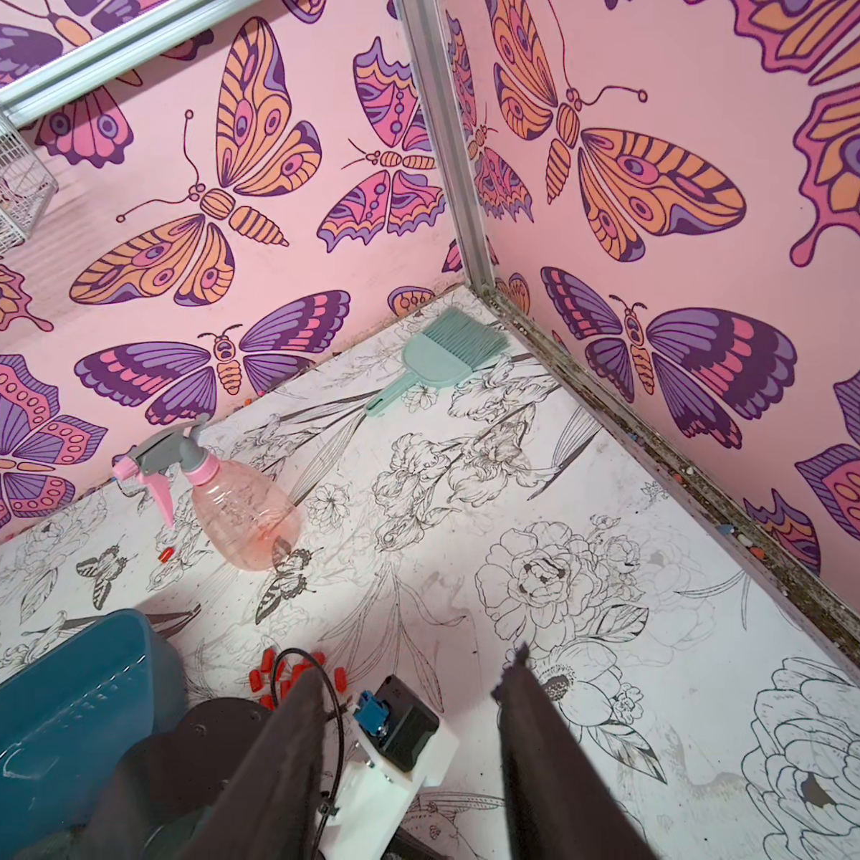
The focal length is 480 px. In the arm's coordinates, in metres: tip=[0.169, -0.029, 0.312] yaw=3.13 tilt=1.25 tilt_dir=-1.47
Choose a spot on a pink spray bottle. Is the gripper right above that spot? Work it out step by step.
Pink spray bottle: pixel (246, 512)
Spot straight below the gripper: (575, 854)
Error right in the image ≈ -0.253 m
Error up in the image ≈ 0.237 m
Image right, in the arm's axes = (cos(yaw), sin(yaw)) = (cos(3.13), sin(3.13)) = (-1.000, 0.012)
Image up, in the arm's axes = (-sin(yaw), cos(yaw)) = (-0.012, -1.000)
Move = error right × image right + error up × image up = -0.253 × (-1.000, 0.012) + 0.237 × (-0.012, -1.000) = (0.250, -0.240) m
Goal = tip + move = (0.169, -0.029) + (0.250, -0.240) = (0.419, -0.269) m
Distance to move = √(0.250² + (-0.240)²) = 0.347 m
Lined up (within 0.02 m)? 0.347 ≥ 0.02, so no
